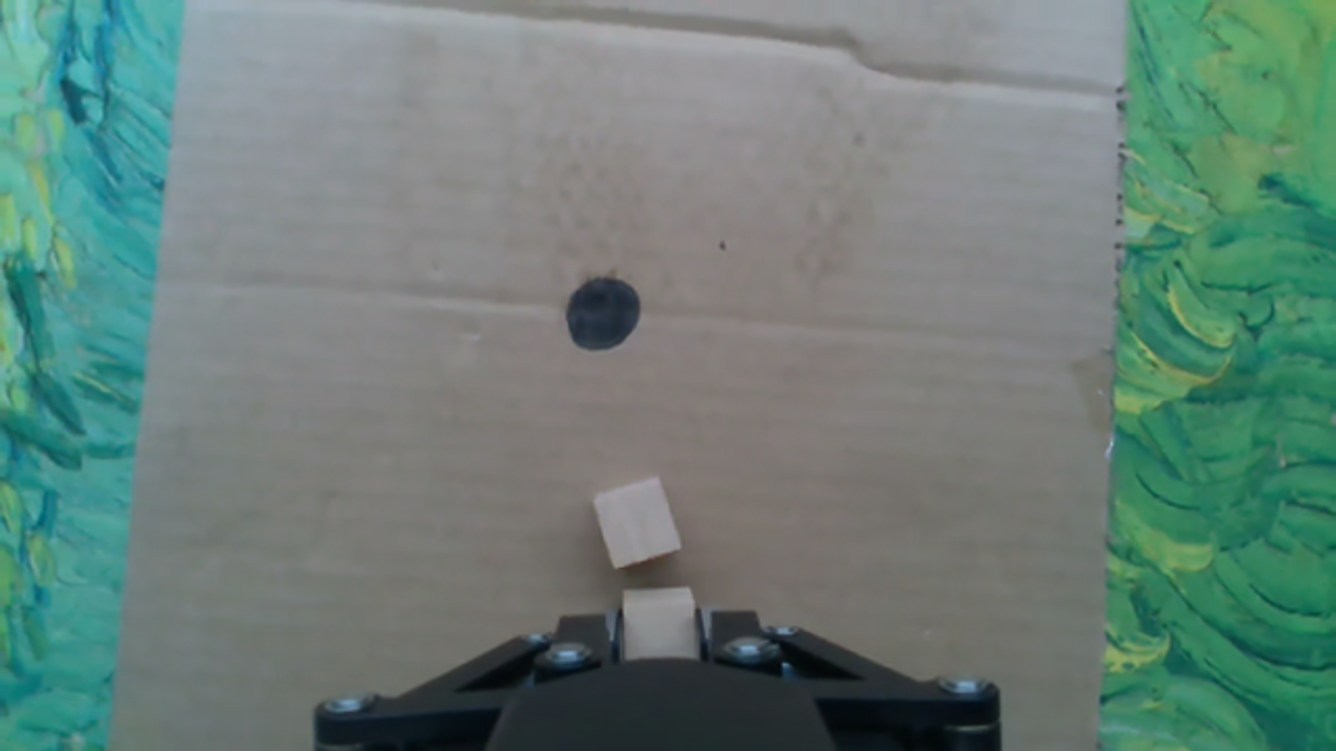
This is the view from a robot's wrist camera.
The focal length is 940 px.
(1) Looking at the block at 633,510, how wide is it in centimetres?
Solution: 1.9
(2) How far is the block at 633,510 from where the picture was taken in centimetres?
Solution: 26.8
